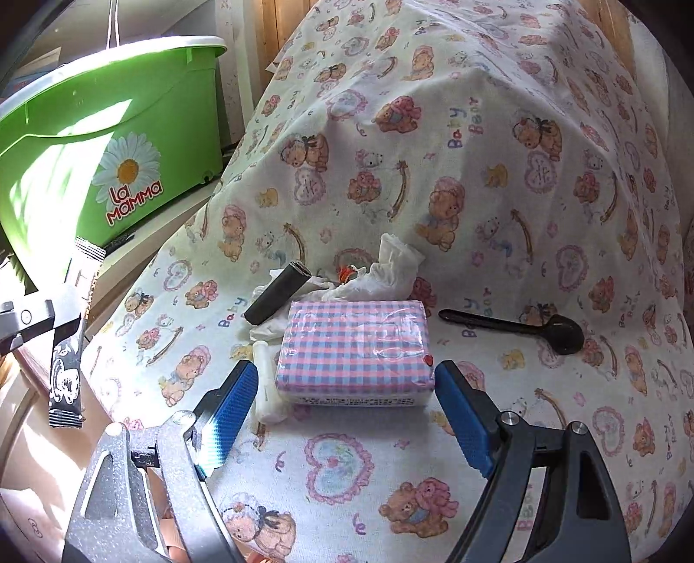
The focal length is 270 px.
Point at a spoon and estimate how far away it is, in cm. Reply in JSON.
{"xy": [562, 333], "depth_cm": 13.7}
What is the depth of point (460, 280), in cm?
17.1
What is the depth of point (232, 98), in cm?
37.4
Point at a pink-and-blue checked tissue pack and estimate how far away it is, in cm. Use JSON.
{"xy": [345, 352], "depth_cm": 12.1}
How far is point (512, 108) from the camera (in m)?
0.117
